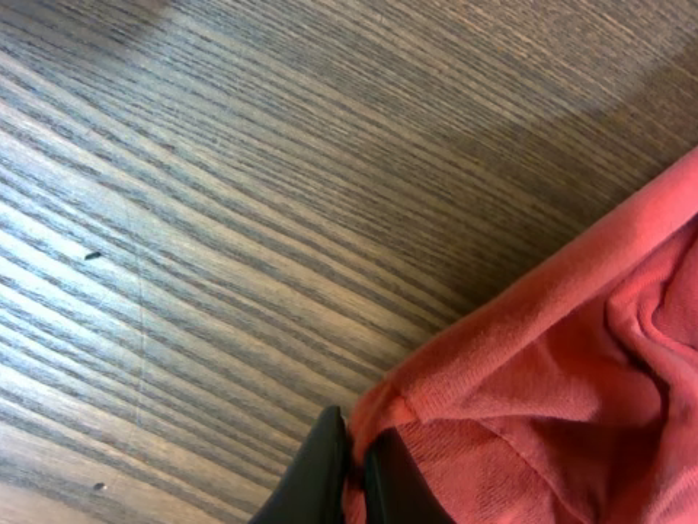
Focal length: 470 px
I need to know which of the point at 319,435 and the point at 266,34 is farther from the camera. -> The point at 266,34, I'd say.
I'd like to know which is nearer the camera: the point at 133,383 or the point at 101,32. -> It looks like the point at 101,32 is nearer.
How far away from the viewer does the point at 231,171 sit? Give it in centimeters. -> Maybe 12.9 cm.
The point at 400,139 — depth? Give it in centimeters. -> The point at 400,139 sits about 12.9 cm away.
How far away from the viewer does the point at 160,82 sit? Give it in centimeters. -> Estimated at 12.1 cm.
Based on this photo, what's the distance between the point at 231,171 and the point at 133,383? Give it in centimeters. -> ~7.3 cm
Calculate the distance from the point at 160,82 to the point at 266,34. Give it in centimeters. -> It's about 3.0 cm.
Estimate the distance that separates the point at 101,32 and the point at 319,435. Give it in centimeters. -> roughly 10.9 cm
